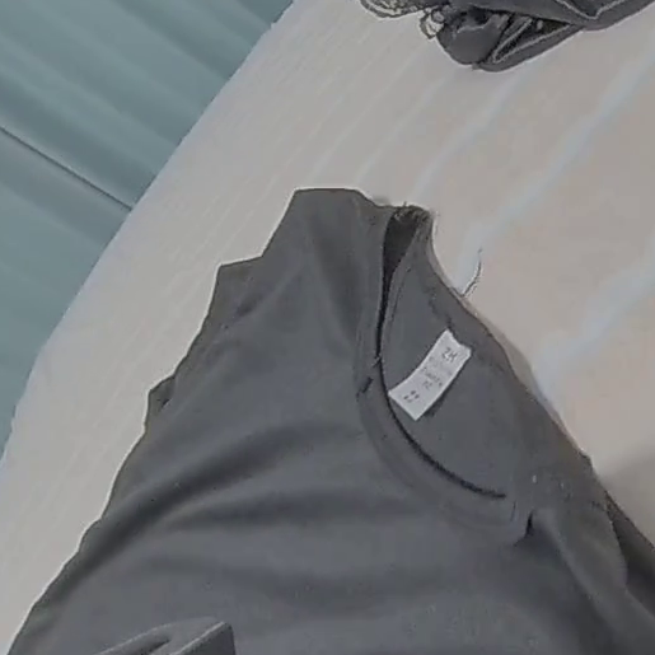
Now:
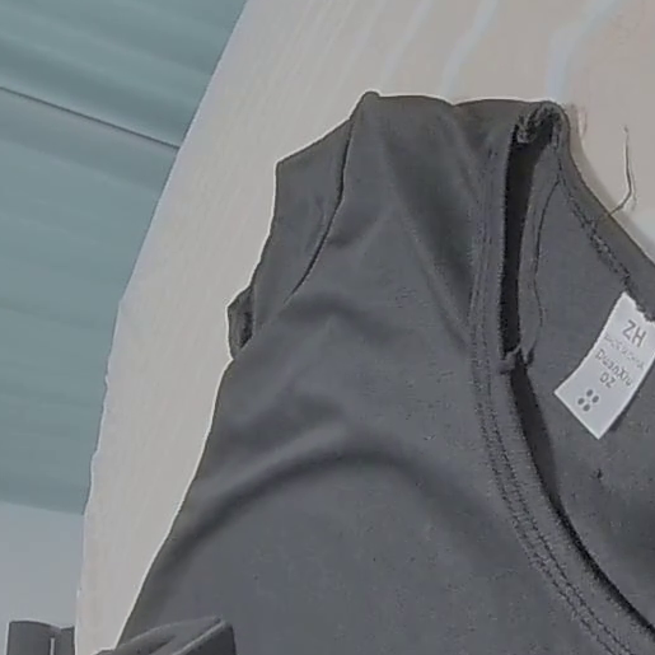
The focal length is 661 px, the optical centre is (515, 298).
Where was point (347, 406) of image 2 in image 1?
[243, 511]
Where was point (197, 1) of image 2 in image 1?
[178, 72]
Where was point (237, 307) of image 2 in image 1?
[157, 392]
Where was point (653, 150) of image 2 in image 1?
[524, 349]
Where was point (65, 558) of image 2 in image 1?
out of view
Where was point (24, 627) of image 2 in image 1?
out of view
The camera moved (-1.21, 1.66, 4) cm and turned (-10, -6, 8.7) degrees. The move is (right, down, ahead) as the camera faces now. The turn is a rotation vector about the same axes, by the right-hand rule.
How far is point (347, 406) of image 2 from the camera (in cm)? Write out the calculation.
Same point in image 1: (243, 511)
Lens distortion: too large to triangulate
Depth ≈ 26.1 cm
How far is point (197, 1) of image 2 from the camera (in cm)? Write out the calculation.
Same point in image 1: (178, 72)
Lens distortion: too large to triangulate
Depth ≈ 136.8 cm
